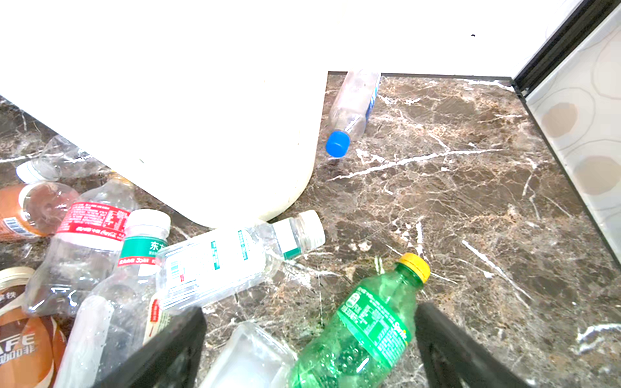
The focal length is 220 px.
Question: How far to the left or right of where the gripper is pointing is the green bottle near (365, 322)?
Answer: 4.8 centimetres to the right.

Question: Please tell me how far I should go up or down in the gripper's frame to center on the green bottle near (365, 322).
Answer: 8.5 centimetres down.

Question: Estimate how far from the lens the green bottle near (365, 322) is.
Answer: 18.1 centimetres.

